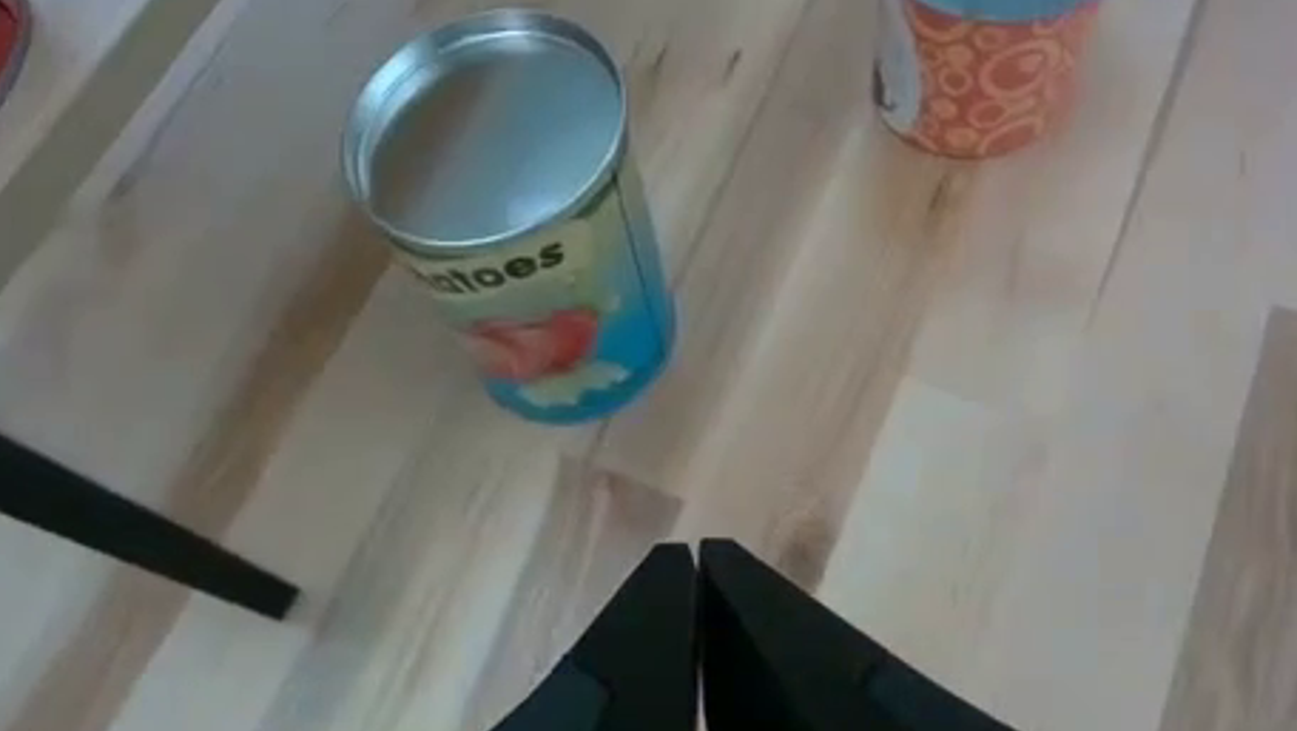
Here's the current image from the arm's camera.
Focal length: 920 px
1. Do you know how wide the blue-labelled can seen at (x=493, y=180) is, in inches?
Approx. 2.3 inches
